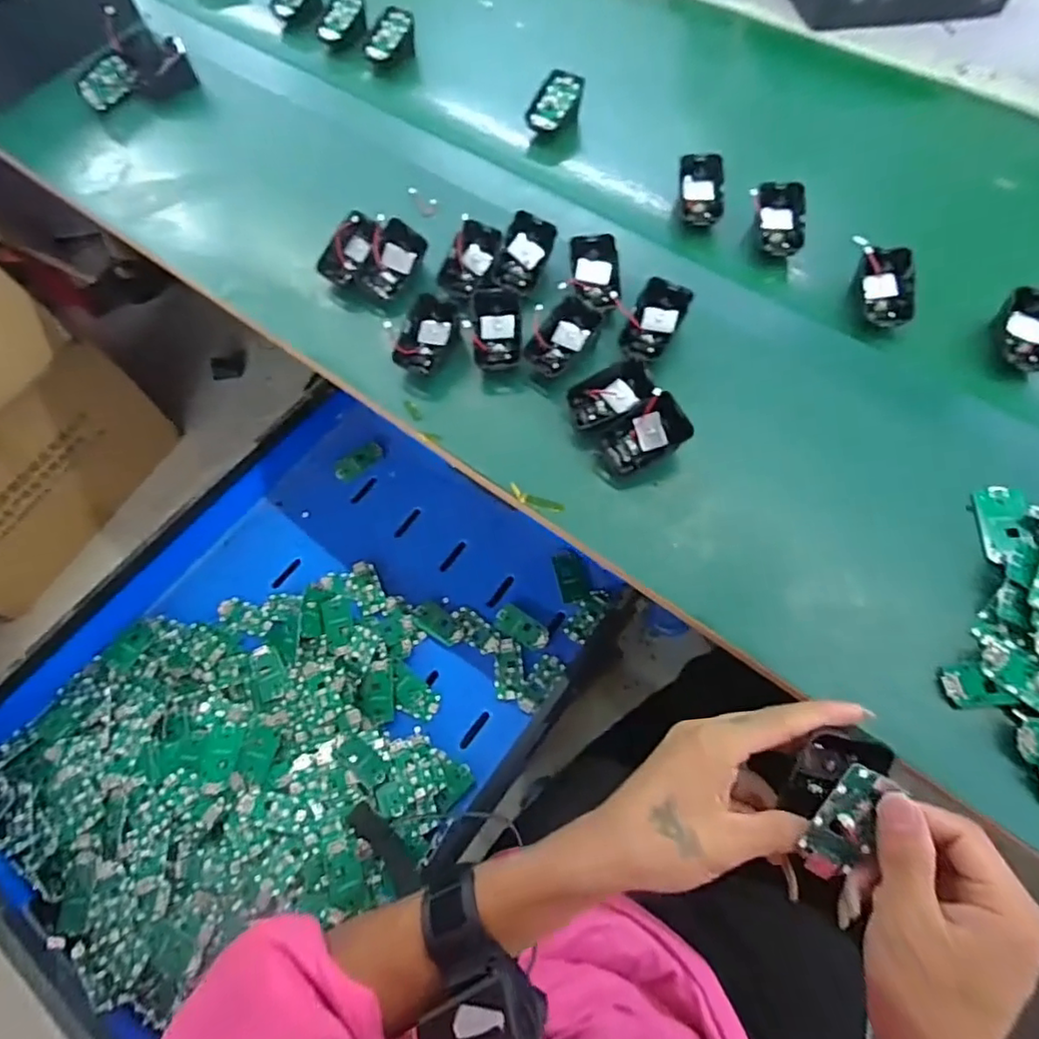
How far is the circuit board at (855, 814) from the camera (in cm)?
31.0
